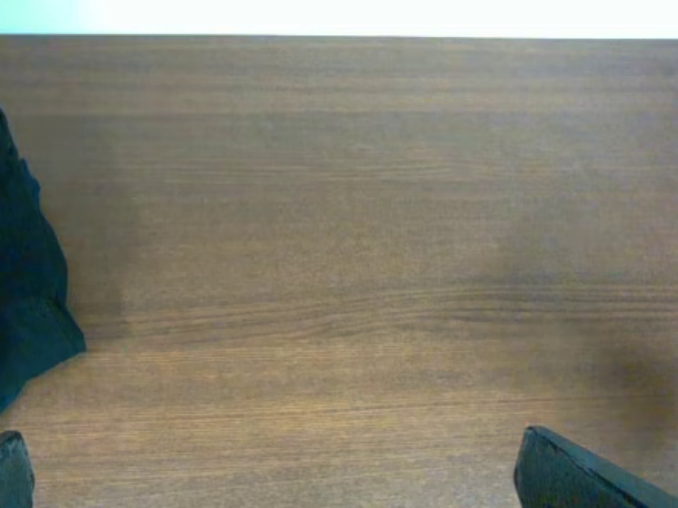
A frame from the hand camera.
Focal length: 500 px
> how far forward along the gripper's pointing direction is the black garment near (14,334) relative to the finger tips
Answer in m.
0.215 m.
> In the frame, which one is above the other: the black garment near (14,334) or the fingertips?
The black garment near (14,334).
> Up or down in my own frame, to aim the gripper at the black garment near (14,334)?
Down.
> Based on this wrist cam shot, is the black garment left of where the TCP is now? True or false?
True.
